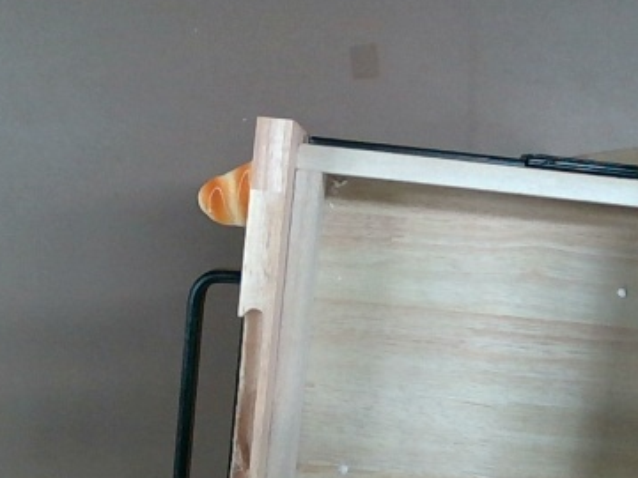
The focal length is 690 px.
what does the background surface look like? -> a plain grey-brown surface
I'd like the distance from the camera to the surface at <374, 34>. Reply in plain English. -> It's about 61.1 centimeters away.
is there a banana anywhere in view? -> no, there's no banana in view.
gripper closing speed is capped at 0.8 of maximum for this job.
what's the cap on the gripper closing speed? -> 0.8 of maximum
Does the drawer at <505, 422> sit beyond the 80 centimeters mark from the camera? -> No
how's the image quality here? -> it's a bit soft and grainy, with fairly dim, muted lighting.
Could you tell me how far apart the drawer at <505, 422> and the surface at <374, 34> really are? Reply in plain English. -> approx 35.7 centimeters
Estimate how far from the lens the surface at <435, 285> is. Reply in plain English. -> The camera is 41.3 centimeters from the surface at <435, 285>.
